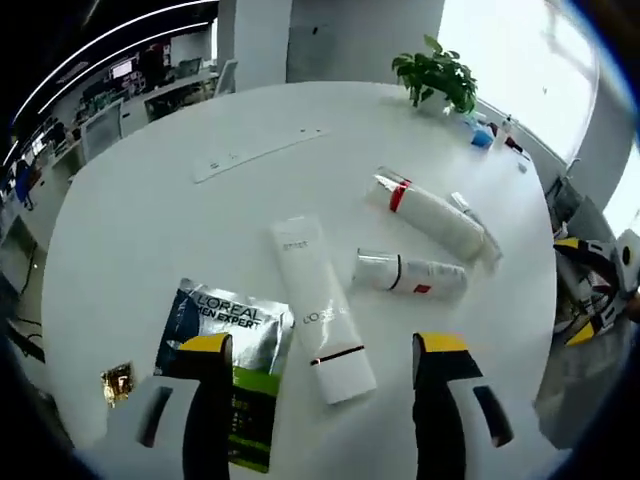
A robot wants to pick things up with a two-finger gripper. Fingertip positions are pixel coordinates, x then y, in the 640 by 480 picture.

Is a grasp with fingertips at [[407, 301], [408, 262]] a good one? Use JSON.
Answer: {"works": true}

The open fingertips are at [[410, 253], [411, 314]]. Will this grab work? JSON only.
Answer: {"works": true}

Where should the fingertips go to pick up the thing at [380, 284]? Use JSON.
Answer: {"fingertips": [[407, 253], [407, 313]]}

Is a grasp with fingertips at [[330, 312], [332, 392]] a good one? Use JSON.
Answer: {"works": false, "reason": "too_narrow"}

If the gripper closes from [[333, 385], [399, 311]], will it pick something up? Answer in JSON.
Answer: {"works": false, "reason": "finger_hits_object"}

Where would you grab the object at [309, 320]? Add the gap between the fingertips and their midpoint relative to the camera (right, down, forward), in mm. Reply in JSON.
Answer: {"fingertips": [[280, 316], [356, 302]], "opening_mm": 68, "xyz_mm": [-4, 60, 175]}

